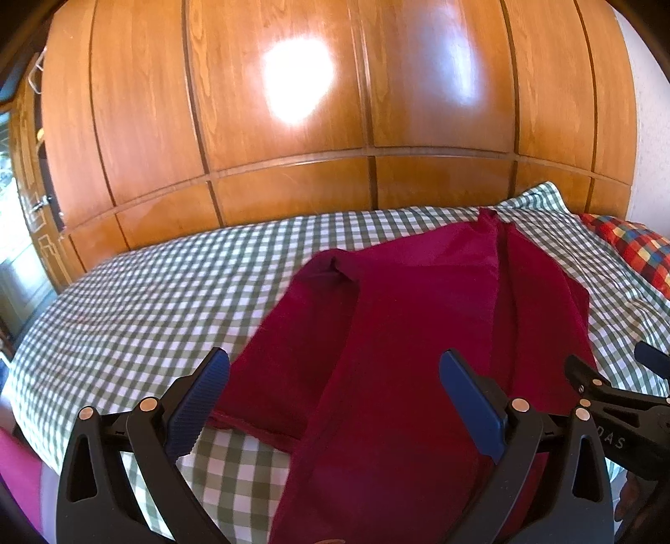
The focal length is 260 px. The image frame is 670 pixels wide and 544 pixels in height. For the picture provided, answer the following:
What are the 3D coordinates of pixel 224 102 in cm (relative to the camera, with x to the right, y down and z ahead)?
(-24.8, -41.0, 45.5)

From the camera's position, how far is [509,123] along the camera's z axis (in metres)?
0.449

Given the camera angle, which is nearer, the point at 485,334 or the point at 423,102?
the point at 485,334

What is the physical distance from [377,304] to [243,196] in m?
0.476

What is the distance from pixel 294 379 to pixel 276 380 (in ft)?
0.054

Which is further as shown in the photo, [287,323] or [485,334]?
[287,323]

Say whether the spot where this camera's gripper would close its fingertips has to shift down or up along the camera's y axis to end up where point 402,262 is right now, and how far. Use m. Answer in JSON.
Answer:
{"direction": "up", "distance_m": 0.058}

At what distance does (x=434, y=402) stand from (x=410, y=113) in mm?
559

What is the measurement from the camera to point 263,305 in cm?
31.2

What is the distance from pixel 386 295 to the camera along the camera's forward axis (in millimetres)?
276

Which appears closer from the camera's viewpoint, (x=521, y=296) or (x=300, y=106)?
(x=521, y=296)

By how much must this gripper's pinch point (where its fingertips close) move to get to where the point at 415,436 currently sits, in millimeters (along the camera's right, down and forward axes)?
(60, 77, 24)

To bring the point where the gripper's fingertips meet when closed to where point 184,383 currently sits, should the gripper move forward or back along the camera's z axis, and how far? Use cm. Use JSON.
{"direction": "back", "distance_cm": 5.6}

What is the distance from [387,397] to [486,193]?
2.019 feet

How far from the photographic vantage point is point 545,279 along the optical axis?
262 mm

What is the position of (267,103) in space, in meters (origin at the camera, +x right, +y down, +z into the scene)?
(-0.143, -0.391, 0.463)

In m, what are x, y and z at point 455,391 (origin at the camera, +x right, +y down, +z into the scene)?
(0.048, 0.043, 0.086)

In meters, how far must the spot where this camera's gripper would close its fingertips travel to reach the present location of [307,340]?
0.128

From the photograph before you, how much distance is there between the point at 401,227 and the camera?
0.454 meters

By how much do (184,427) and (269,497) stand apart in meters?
0.138

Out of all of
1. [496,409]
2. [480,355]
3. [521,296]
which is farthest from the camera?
[521,296]

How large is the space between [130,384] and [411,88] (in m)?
0.724

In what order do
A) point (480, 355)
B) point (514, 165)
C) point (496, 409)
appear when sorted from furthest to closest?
point (514, 165) > point (480, 355) > point (496, 409)

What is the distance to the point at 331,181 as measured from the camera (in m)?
0.568

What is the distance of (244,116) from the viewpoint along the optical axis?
477 millimetres

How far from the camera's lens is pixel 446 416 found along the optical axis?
0.537 ft

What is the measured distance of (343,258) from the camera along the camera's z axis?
324 mm
